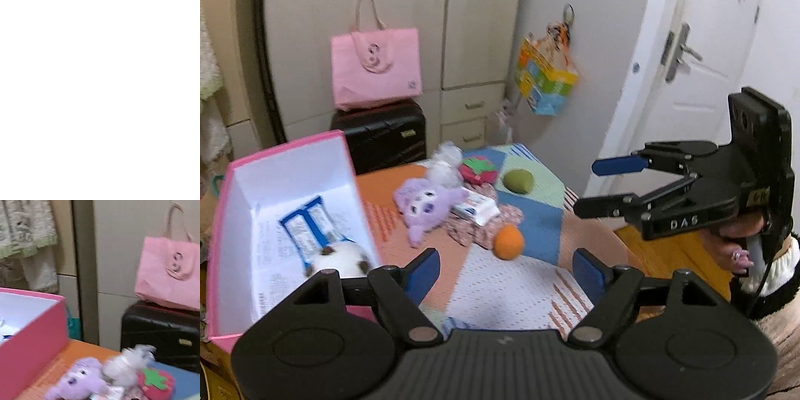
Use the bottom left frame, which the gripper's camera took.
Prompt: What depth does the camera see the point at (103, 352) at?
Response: 49.4 cm

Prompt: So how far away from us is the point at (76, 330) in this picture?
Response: 128.9 cm

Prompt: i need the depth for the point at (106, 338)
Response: 131.8 cm

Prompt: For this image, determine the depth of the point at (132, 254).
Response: 109.4 cm

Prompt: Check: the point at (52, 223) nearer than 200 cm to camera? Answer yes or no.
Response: yes

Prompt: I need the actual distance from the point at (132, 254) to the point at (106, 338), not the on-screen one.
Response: 48.6 cm

